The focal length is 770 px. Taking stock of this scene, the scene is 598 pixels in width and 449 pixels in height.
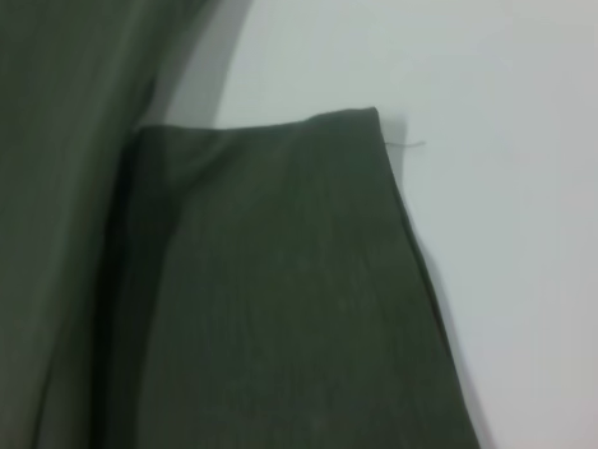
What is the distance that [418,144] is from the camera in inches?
9.56

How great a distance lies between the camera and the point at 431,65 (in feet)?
0.839

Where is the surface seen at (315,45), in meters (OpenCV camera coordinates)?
(0.006, -0.061, 0.264)

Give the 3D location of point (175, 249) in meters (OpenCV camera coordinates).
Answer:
(-0.038, 0.008, 0.233)

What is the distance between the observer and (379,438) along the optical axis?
20.3 centimetres

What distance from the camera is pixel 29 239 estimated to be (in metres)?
0.238

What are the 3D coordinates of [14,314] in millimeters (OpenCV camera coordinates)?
(-84, 27, 227)

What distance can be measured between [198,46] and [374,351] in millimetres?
124

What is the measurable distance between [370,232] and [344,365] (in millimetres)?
40

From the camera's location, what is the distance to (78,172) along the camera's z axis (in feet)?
0.782

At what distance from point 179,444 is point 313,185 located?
0.085 metres

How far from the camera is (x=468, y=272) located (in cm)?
22.3

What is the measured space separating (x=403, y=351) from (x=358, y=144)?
0.066m

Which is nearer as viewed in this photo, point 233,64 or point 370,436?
point 370,436

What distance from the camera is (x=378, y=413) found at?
0.675 feet

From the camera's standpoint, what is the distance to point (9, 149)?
255 millimetres

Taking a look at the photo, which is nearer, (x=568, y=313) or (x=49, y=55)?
(x=568, y=313)

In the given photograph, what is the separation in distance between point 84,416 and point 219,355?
1.56 inches

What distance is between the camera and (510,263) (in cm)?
22.3

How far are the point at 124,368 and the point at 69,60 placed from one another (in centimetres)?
11.4
